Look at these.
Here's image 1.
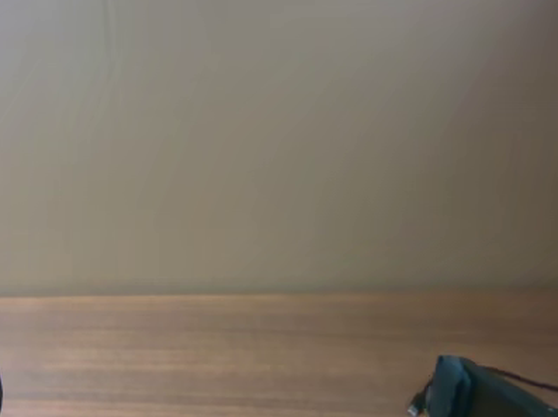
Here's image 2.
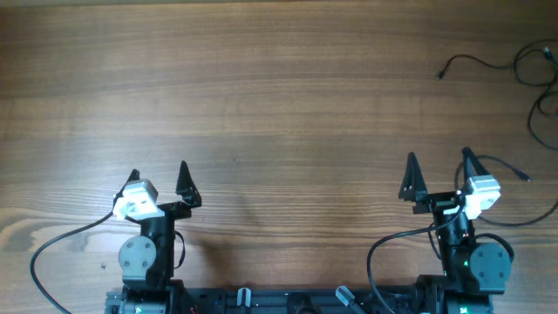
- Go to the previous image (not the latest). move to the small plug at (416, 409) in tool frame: right by 0.178 m, down by 0.272 m and forward by 0.237 m
